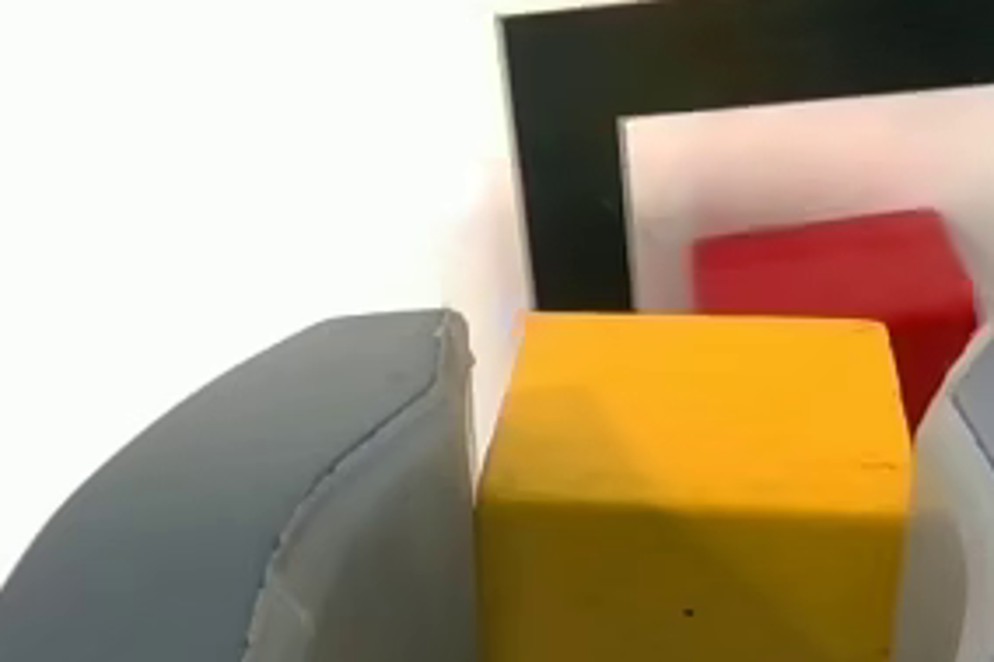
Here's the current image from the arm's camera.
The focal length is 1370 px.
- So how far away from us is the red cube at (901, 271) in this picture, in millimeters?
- about 207 mm
